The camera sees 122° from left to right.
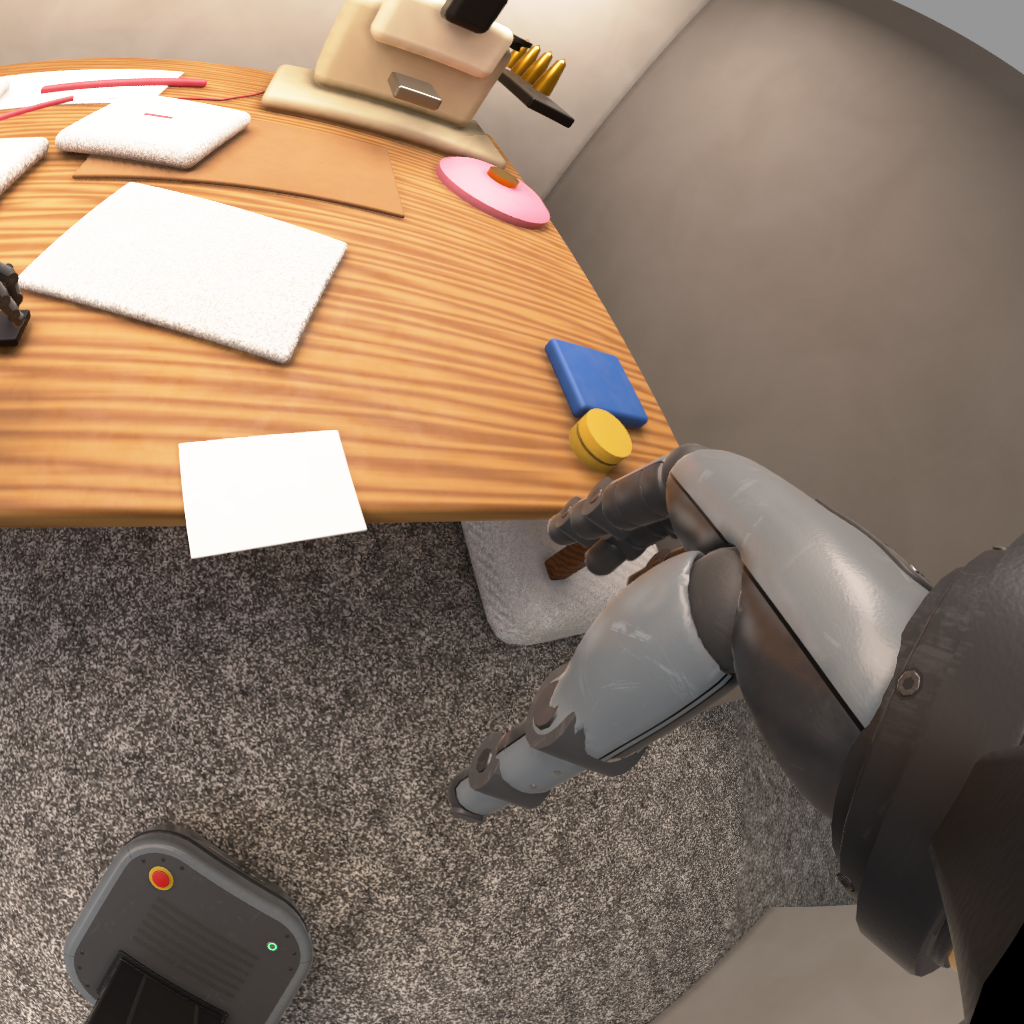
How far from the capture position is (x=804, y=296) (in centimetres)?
124.0

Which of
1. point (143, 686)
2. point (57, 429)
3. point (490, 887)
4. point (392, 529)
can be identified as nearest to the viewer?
point (57, 429)

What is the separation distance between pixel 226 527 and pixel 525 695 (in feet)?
3.73

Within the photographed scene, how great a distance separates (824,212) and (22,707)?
2.63 metres

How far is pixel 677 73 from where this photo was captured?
1470 millimetres

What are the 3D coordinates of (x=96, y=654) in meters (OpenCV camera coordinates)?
(-0.983, 0.337, 0.800)

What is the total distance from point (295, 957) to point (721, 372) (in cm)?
200.0

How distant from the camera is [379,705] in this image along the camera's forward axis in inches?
45.01

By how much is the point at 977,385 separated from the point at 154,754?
224.2 centimetres

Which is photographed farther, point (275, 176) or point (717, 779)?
point (717, 779)

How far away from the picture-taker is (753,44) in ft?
3.71

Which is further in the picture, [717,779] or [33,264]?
[717,779]

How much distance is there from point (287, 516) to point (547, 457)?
0.41m

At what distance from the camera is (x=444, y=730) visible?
1.20 m

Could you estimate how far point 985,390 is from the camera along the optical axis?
0.80 m

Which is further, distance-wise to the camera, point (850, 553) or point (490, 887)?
point (490, 887)

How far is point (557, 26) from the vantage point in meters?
1.35

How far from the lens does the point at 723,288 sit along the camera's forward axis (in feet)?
4.89

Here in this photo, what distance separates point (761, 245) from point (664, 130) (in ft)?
2.75

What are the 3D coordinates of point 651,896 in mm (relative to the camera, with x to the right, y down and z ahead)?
(469, 1294, 1205)

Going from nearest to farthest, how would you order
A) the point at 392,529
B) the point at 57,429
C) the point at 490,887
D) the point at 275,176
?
the point at 57,429 < the point at 275,176 < the point at 490,887 < the point at 392,529

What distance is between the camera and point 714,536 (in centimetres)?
9.0

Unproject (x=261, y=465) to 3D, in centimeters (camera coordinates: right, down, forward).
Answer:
(-28.2, -5.2, 48.9)
